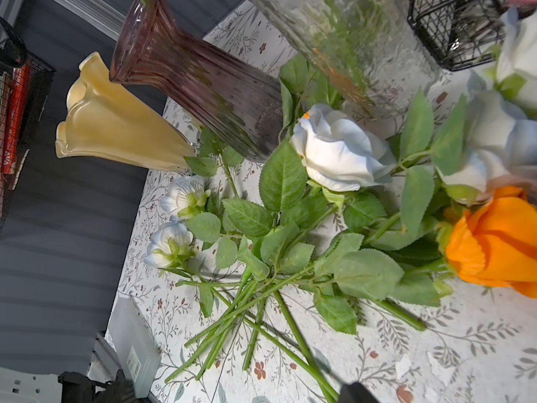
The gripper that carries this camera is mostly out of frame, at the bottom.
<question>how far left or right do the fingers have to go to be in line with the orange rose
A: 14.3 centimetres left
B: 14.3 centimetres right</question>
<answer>B: 14.3 centimetres right</answer>
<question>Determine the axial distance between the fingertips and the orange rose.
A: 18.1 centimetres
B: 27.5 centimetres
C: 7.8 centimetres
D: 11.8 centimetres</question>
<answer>C: 7.8 centimetres</answer>
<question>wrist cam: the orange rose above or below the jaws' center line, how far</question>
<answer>0.4 centimetres up</answer>
